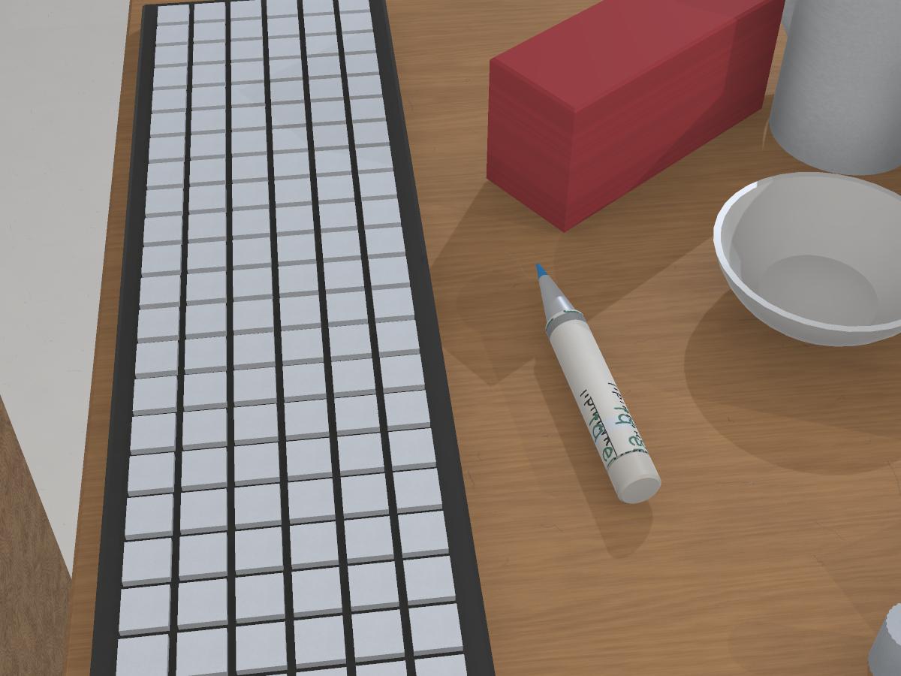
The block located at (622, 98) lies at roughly 54.7 centimetres from the camera.
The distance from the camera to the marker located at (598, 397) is 48.8 centimetres.
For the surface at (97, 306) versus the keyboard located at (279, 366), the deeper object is the surface at (97, 306).
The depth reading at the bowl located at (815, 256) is 56.1 centimetres.
